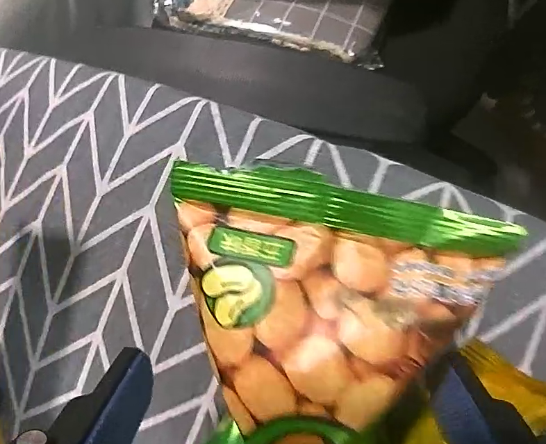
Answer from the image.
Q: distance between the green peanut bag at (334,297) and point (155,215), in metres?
around 0.107 metres
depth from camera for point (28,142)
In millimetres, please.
around 194 millimetres
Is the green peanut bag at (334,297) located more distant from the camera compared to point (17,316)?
no
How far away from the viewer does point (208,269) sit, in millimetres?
around 93 millimetres
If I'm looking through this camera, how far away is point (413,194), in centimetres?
around 15.6 centimetres
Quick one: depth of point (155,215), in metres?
around 0.173 metres
